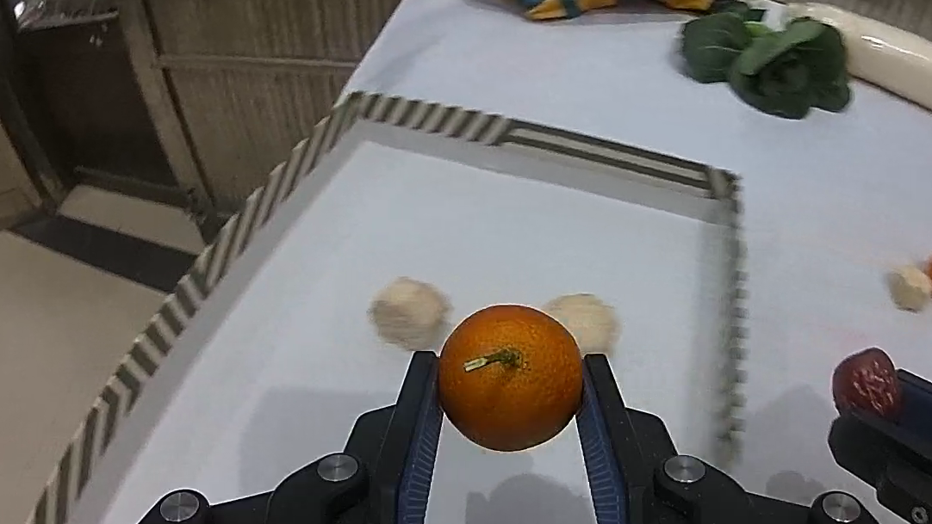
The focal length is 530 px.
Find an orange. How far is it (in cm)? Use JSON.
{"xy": [512, 377], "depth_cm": 10.1}
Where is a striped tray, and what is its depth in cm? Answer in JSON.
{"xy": [187, 299], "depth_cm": 19.7}
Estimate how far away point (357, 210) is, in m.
0.28
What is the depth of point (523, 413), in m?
0.10
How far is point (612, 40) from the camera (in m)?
0.43
